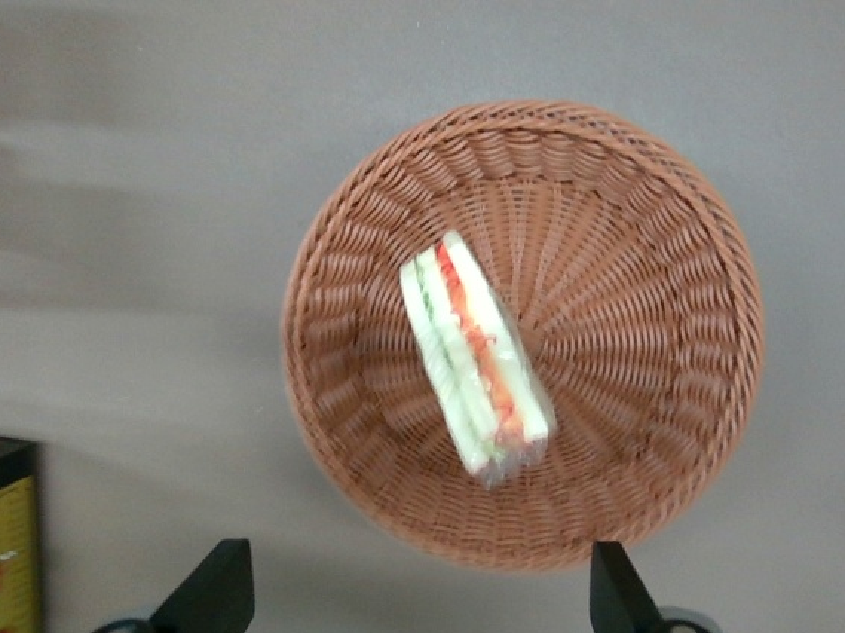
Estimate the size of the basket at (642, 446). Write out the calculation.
True size ≈ 29.0 cm
Edge pixels: (282, 335), (762, 335)
Size in the image = 762 - 282 = 480 px
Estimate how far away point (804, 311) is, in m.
0.391
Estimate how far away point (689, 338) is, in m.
0.380
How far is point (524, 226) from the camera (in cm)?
37.8
